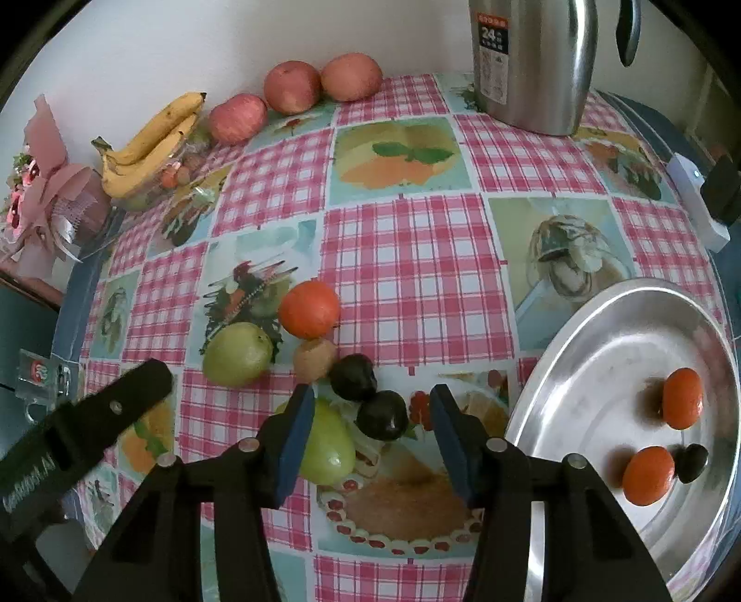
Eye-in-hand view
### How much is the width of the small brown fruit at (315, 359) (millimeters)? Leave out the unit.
24

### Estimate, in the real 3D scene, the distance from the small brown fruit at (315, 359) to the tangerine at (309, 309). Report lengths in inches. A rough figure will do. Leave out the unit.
1

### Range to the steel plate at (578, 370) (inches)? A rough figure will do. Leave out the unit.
5

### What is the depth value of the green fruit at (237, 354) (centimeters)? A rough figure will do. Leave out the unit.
15

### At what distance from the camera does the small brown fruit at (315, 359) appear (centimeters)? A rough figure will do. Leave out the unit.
15

